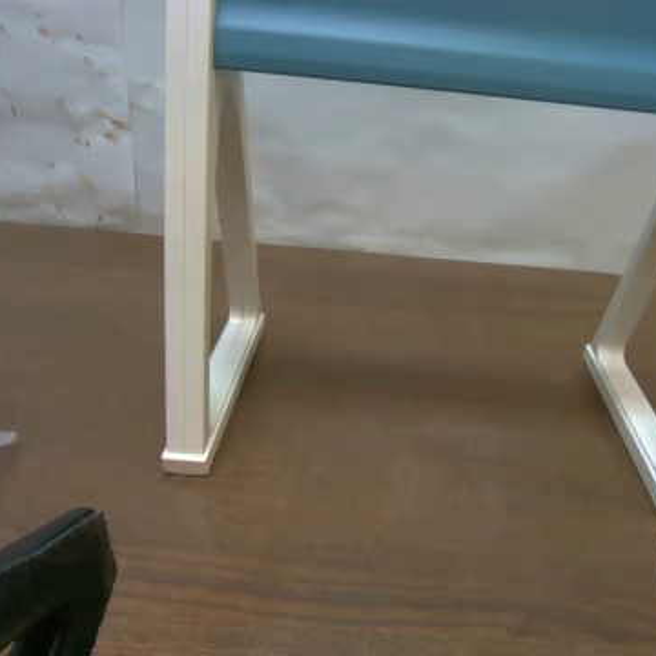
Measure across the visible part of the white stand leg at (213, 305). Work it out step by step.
True size ≈ 20.6 cm
Opposite edges: (212, 460), (215, 72)
Size in pixels = √((215 - 212)² + (460 - 72)²) = 388 px
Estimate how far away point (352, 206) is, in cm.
61.3
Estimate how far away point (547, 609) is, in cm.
28.3
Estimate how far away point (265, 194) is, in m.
0.607
